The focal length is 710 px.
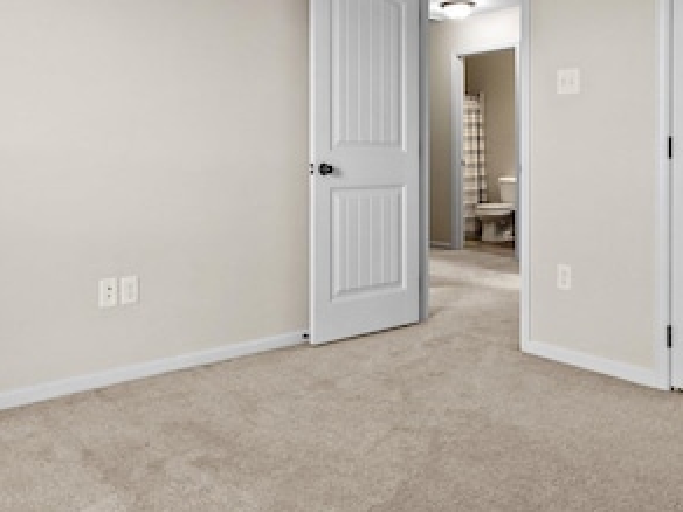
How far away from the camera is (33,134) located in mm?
2991

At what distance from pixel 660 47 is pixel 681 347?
4.27 feet

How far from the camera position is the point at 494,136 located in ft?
28.6

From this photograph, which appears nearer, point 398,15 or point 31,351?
point 31,351

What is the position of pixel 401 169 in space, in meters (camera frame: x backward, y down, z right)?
(-4.12, -0.52, 0.35)

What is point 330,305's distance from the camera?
3907mm

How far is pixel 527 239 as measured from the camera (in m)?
3.64

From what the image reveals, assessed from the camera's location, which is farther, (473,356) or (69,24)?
(473,356)

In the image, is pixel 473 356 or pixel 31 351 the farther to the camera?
pixel 473 356

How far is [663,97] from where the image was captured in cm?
297

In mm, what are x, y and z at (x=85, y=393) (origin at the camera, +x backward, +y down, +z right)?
(-3199, 583, -1104)

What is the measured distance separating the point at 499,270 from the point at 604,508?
439 centimetres

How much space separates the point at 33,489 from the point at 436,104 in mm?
6105

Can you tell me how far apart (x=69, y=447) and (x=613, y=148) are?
2.58m

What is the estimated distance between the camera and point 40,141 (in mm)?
3010

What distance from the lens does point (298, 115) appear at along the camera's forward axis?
12.5 feet

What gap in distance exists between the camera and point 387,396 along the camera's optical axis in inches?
122

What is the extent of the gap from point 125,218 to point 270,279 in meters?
0.86

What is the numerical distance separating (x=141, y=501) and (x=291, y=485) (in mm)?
445

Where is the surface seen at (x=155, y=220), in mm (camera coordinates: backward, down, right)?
(-3377, -176, -872)

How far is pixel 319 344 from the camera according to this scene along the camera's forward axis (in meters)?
3.89
